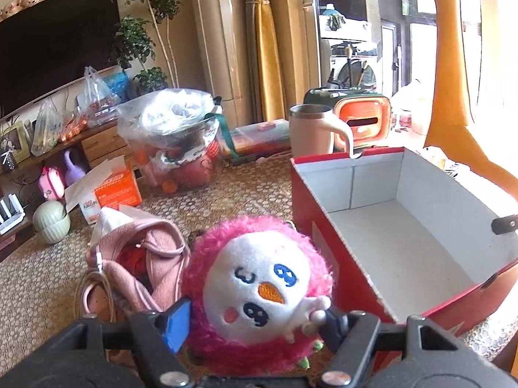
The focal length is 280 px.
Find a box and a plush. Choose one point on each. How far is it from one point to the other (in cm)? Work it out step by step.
Box: pixel (408, 243), depth ≈ 36.6 cm
Plush: pixel (257, 283), depth ≈ 12.2 cm
Offset across the image ≈ 22.6 cm
Depth offset = 36.6 - 12.2 = 24.4 cm
Total distance = √(offset across the image² + depth offset²) = √(22.6² + 24.4²) = 33.3 cm
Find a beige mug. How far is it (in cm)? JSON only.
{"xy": [314, 125], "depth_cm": 48.4}
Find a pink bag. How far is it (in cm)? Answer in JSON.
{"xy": [160, 238], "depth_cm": 33.5}
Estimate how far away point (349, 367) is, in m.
0.065
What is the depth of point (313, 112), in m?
0.523
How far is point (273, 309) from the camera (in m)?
0.120
